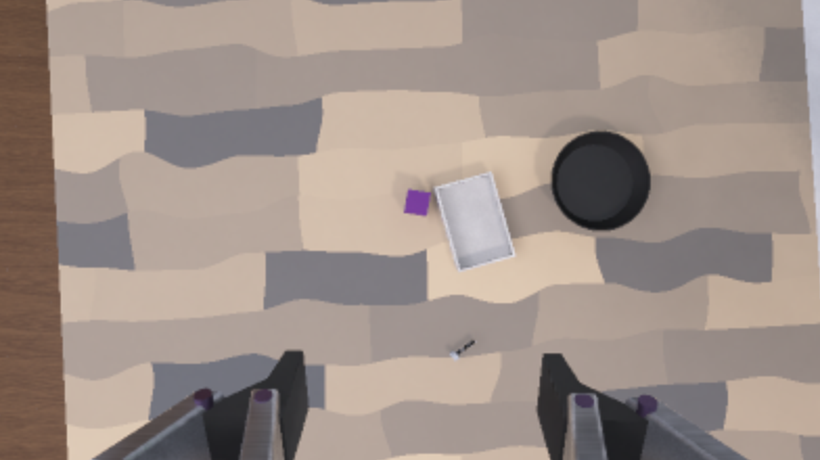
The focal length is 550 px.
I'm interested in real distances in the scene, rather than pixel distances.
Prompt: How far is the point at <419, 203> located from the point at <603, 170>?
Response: approximately 14.3cm

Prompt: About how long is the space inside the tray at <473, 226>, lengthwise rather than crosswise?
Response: approximately 6.2cm

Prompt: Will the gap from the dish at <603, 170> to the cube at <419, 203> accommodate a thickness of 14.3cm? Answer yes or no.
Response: no

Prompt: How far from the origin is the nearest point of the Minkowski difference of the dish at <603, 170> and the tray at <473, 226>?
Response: approximately 3.8cm

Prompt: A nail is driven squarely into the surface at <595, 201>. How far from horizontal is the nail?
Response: approximately 90°

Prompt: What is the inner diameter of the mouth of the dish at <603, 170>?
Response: approximately 7.2cm

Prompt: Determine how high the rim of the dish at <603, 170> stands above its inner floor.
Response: approximately 1.2cm

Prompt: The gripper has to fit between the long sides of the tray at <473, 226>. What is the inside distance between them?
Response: approximately 4.0cm

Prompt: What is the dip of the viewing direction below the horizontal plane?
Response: approximately 88°

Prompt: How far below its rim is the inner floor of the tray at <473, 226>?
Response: approximately 0.9cm

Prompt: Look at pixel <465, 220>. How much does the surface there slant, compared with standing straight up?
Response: approximately 90°

